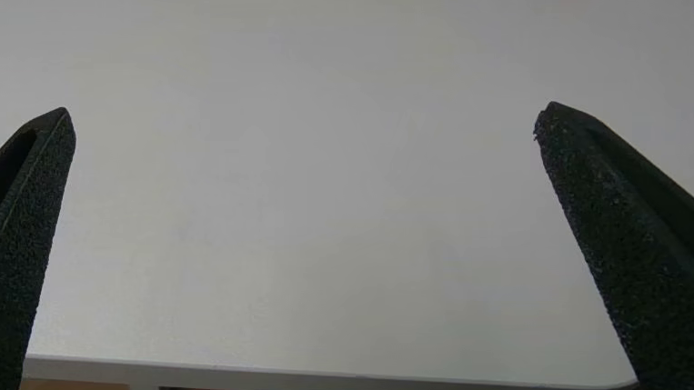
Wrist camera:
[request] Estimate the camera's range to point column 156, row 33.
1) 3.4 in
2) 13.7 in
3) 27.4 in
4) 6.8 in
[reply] 2
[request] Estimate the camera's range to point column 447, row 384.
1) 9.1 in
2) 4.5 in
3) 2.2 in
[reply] 1
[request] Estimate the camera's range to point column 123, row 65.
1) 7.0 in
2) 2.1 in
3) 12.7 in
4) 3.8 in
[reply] 3
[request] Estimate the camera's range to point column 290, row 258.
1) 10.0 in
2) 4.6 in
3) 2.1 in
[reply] 1
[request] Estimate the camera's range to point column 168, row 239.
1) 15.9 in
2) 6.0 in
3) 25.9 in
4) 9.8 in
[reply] 4
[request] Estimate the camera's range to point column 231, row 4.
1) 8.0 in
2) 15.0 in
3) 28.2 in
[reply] 2
